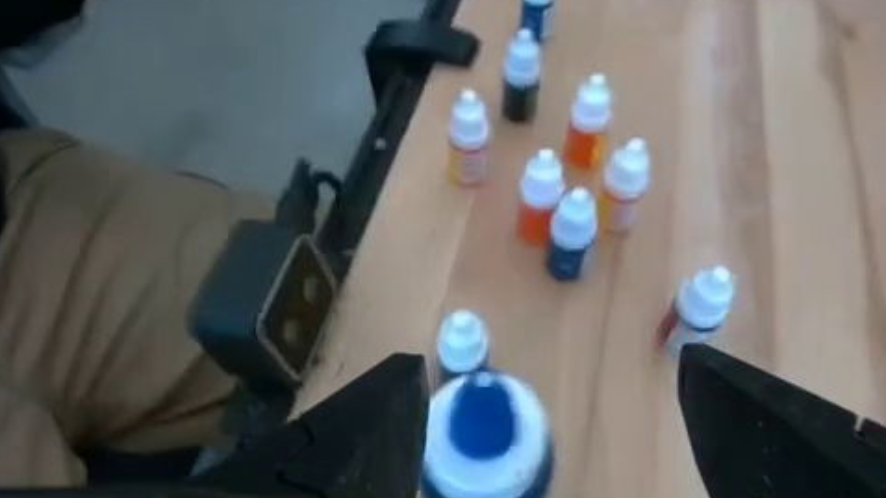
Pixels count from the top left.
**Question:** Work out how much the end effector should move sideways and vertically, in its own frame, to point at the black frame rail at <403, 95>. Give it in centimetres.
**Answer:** 6.3 cm to the left, then 2.6 cm up

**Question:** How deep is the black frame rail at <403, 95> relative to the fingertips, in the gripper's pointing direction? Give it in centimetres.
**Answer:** 24.3 cm

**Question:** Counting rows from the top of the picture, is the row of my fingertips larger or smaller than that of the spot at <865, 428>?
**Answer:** smaller

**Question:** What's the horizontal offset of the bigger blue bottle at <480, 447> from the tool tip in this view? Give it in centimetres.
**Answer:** 1.4 cm to the left

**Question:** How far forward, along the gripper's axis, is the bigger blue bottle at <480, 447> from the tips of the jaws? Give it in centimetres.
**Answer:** 1.1 cm

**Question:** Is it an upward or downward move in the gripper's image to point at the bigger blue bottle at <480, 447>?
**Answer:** down

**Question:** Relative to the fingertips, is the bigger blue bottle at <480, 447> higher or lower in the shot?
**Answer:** lower

